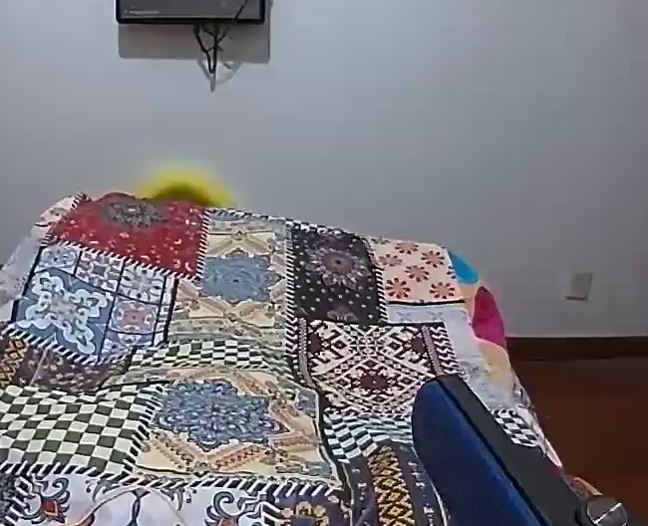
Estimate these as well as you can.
Guess how far the spot at pixel x=56, y=397 is from the lens. That's 1.8 ft.
What depth would a depth sensor at the camera report for the spot at pixel x=305, y=406? 2.2 ft or so.
Is the spot at pixel x=401, y=449 or is the spot at pixel x=598, y=421 the farther one from the camera? The spot at pixel x=598, y=421, it's more distant.
I'd like the distance from the camera to the spot at pixel x=538, y=101. It's about 5.5 ft away.
Estimate how far from the lens the spot at pixel x=43, y=120 is. I'd say 5.3 ft.
What's the distance to the spot at pixel x=204, y=198 from the camera position? 5.7 ft or so.
